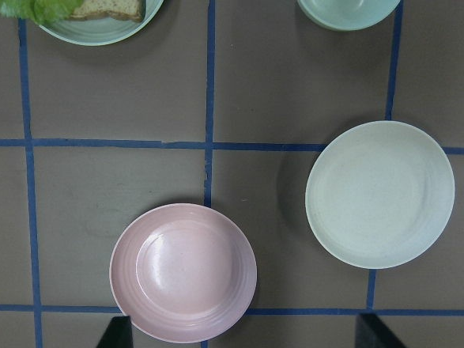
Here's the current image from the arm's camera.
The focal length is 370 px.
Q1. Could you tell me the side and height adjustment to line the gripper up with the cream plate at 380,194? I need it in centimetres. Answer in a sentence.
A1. The sideways and vertical offset from the gripper's axis to the cream plate at 380,194 is 21.8 cm right and 1.3 cm up.

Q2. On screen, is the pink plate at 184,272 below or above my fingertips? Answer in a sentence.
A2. The pink plate at 184,272 appears above the fingertips in the shot.

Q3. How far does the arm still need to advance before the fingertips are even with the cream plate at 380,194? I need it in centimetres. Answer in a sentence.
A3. The along-axis distance from the fingertips to the cream plate at 380,194 works out to 35.6 cm.

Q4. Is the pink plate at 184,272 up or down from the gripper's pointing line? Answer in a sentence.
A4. For pointing at the pink plate at 184,272, the required vertical shift in the gripper frame is down.

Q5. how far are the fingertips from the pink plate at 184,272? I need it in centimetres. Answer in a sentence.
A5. The straight-line distance between the gripper tips and the pink plate at 184,272 is 37.3 cm.

